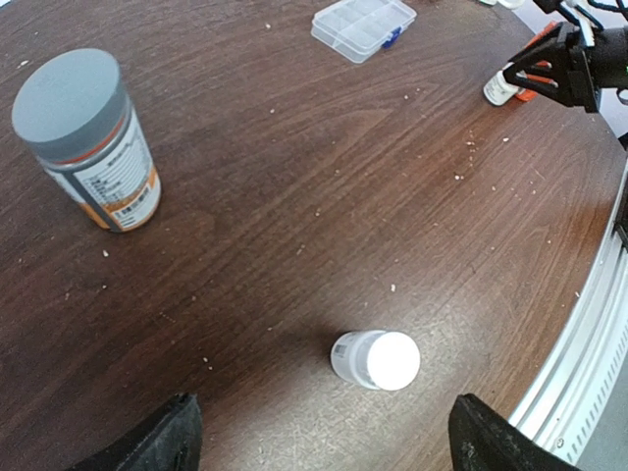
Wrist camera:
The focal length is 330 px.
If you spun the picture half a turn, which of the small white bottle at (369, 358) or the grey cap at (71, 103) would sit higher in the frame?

the small white bottle

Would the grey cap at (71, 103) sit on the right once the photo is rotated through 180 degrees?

yes

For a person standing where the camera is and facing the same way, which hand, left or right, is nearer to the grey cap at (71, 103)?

left

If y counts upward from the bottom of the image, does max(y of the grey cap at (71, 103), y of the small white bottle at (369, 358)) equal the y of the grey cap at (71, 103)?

yes

